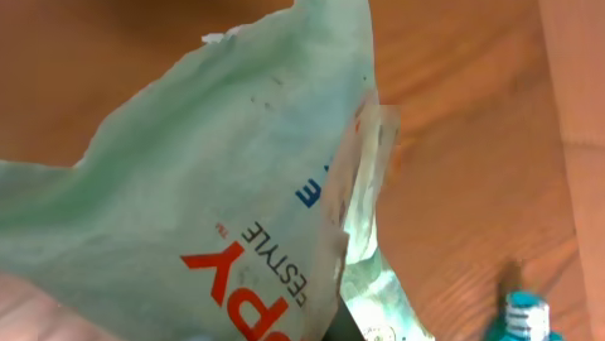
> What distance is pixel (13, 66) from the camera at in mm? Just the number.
180
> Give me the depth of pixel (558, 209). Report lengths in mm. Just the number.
396
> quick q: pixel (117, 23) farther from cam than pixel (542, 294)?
no
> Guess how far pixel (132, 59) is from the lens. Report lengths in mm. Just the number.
204
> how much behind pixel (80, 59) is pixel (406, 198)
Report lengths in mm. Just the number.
113
